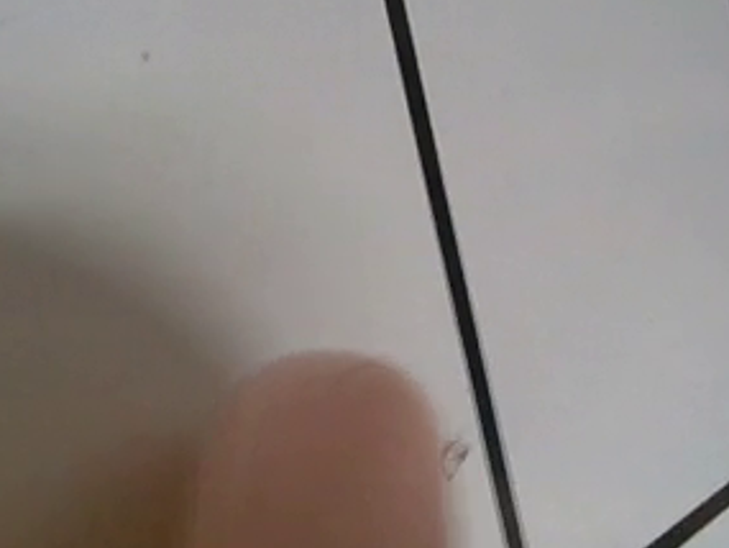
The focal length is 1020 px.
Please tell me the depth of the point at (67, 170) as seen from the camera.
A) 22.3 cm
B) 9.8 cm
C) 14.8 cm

B) 9.8 cm

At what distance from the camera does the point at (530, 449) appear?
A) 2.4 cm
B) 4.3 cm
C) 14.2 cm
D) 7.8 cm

C) 14.2 cm

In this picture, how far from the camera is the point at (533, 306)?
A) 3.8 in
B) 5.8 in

B) 5.8 in

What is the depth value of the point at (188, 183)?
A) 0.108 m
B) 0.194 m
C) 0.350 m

A) 0.108 m

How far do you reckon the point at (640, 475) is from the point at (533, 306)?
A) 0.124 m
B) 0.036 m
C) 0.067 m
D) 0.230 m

B) 0.036 m

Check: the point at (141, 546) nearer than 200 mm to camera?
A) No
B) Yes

B) Yes

